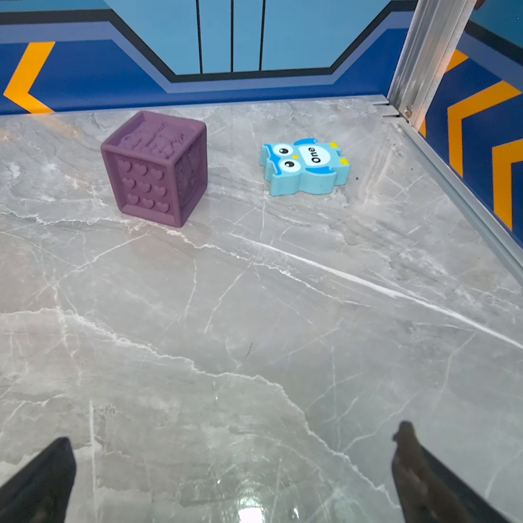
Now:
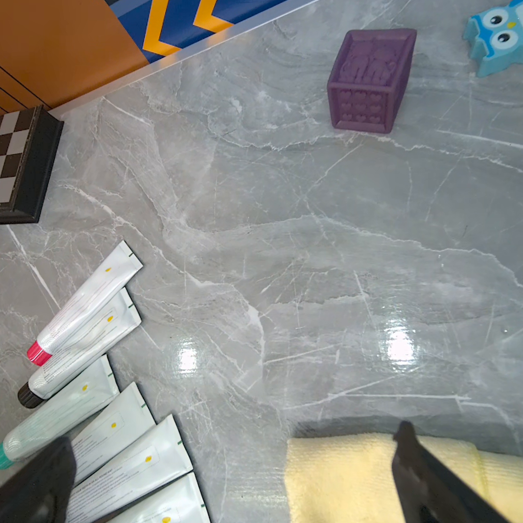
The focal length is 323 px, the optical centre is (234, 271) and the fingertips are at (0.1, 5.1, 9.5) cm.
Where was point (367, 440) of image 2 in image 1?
out of view
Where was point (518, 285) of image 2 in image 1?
[310, 434]
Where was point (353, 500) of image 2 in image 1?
out of view
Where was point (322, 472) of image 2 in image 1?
out of view
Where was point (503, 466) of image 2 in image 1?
out of view
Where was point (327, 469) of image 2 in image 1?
out of view
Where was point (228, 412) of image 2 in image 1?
out of view
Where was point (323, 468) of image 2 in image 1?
out of view
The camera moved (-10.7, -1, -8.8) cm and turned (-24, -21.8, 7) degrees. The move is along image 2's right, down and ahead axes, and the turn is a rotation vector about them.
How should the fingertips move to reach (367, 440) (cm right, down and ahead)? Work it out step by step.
Same point in image 1: out of view, so can't triangulate
Depth ≈ 23.4 cm
Right of the camera ≈ 9.7 cm
Down from the camera ≈ 11.4 cm
From the fingertips = (right, down, depth) − fingertips = (9.7, 11.4, 23.4) − (0.1, 5.1, 9.5) = (9.6, 6.3, 13.9) cm
Between the fingers? no
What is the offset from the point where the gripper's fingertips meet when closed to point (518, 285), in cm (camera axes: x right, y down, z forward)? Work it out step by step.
Same point in image 1: (310, 434)
Lens distortion: small
Corrected for the turn = (310, 434) rotated by (24, 21.8, -7) degrees = (457, 281)
Disparity in x = 457 − 518 = -61 px
Pixels from centre = 457 − 234 = 223 px
Depth = (focal length × move right − pixels from centre × move ahead) ÷ disparity = (323 × (-10.7) − 223 × (-8.8)) ÷ (-61) = (-3456.1 − (-1962.4)) ÷ (-61) = -1493.7 ÷ (-61) = 24.5 cm
Right of the camera = (x − centre x) × depth ÷ focal length = (518 − 234) × 24.5 ÷ 323 = 21.5 cm
Down from the camera = (y − centre y) × depth ÷ focal length = (285 − 271) × 24.5 ÷ 323 = 1.1 cm
From the fingertips = (right, down, depth) − fingertips = (21.5, 1.1, 24.5) − (0.1, 5.1, 9.5) = (21.4, -4.0, 15.0) cm
Between the fingers? no
